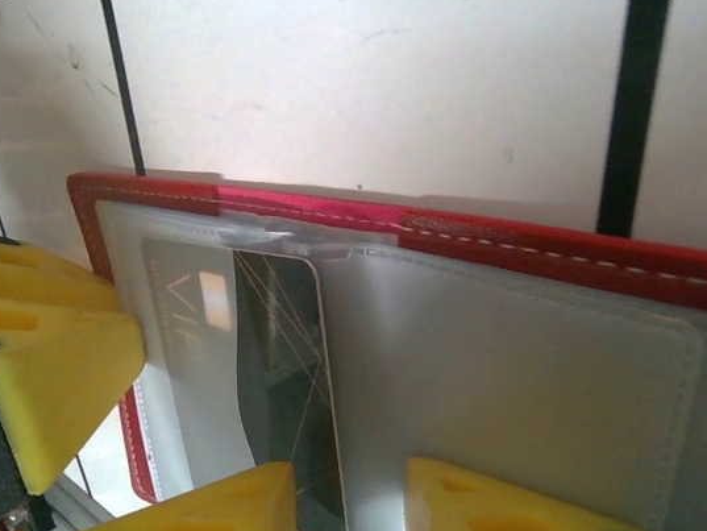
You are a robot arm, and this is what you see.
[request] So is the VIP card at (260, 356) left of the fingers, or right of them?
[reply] Should be left.
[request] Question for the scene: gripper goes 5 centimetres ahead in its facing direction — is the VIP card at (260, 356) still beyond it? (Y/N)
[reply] N
